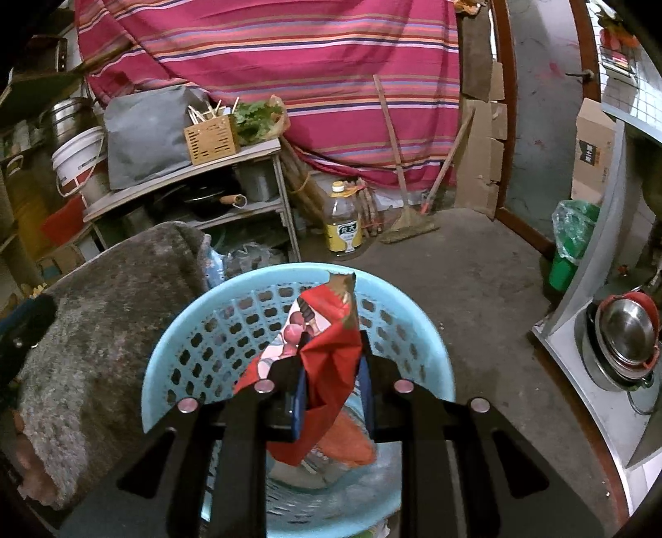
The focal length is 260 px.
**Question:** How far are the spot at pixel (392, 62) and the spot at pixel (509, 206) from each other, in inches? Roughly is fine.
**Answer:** 39 inches

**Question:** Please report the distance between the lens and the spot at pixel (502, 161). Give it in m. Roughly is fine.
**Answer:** 1.07 meters

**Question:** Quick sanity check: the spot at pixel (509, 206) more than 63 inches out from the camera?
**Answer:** no

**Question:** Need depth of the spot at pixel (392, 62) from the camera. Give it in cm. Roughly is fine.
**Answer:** 89 centimeters

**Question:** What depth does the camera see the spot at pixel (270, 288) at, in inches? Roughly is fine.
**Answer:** 11 inches

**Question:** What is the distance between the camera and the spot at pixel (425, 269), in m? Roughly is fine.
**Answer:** 1.03 meters

